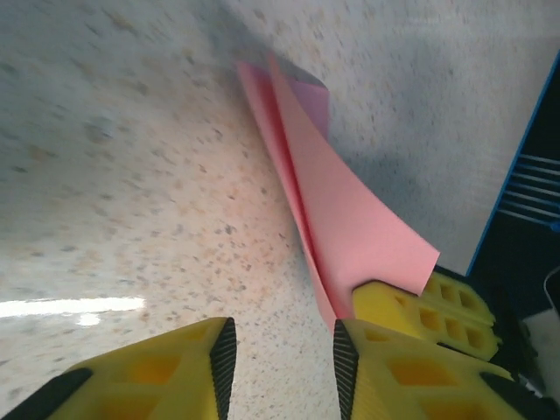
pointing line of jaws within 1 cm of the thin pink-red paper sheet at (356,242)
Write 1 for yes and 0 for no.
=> 0
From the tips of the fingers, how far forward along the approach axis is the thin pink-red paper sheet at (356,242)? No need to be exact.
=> That'd be 6 cm.
